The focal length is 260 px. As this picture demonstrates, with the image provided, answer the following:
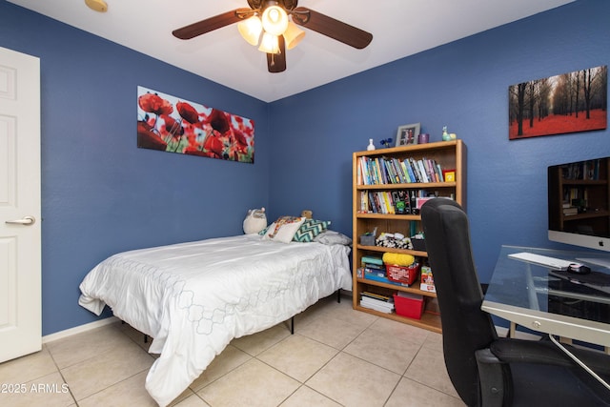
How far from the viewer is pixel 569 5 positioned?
1890 mm

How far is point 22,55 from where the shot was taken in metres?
1.77

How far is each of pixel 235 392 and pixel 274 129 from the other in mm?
3112

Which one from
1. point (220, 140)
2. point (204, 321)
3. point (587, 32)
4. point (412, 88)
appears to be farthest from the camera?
point (220, 140)

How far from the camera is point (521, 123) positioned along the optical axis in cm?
204

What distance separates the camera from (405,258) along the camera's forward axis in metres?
2.30

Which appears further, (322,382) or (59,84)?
(59,84)

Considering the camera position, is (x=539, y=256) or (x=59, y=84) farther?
(x=59, y=84)

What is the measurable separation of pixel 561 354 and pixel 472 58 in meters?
2.41

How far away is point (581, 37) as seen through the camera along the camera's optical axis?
1855 mm

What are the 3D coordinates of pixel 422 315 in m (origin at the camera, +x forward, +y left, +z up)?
(2.39, -1.09, -1.03)

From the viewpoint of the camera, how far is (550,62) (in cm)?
195

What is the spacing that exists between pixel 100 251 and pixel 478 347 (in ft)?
8.98

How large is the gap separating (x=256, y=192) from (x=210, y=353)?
239 centimetres

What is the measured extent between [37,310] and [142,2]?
234cm

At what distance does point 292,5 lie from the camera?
150 centimetres

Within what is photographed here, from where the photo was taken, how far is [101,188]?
2.26 m

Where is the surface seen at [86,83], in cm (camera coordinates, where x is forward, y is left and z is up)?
(217, 185, 101)

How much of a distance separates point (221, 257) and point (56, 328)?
1433mm

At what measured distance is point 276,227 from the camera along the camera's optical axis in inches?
117

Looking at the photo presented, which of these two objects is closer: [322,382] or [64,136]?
[322,382]

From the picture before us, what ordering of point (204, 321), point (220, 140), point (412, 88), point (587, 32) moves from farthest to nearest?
point (220, 140) → point (412, 88) → point (587, 32) → point (204, 321)

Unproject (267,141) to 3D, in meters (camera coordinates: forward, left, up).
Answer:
(3.78, 0.55, 0.91)
